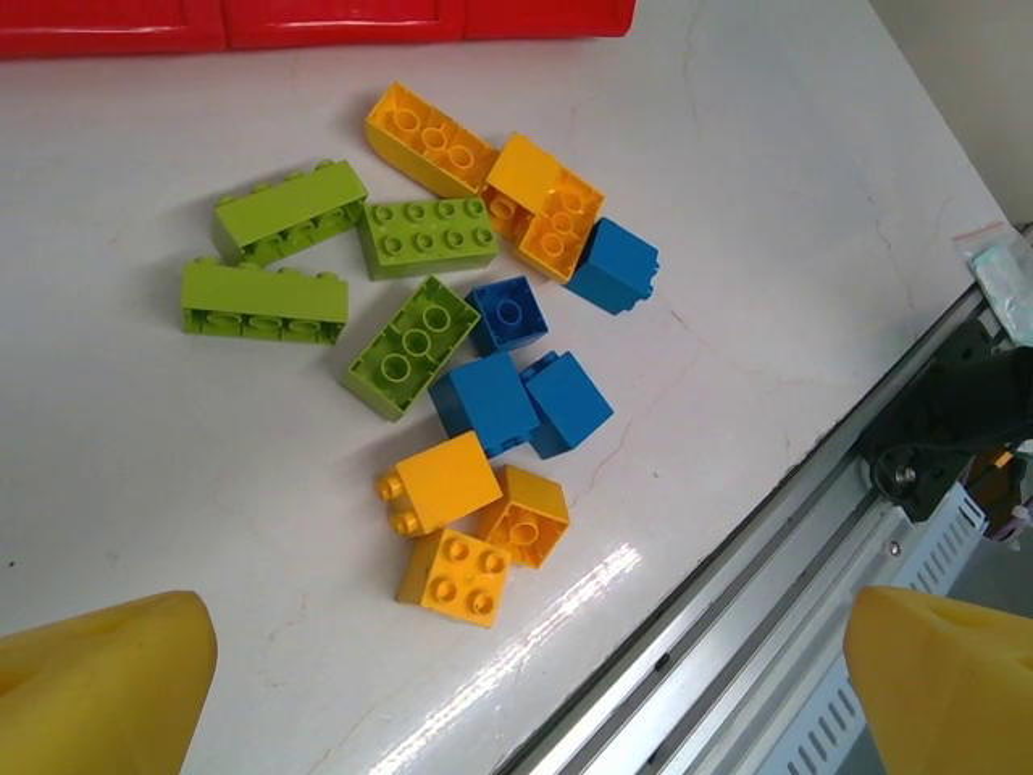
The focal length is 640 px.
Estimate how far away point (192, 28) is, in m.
0.27
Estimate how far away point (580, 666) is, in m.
0.30
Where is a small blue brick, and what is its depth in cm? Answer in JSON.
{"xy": [481, 399], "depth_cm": 28.3}
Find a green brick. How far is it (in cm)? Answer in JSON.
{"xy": [439, 234], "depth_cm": 30.9}
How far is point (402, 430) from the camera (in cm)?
29.5
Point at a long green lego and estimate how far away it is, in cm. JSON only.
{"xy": [431, 323], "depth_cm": 30.5}
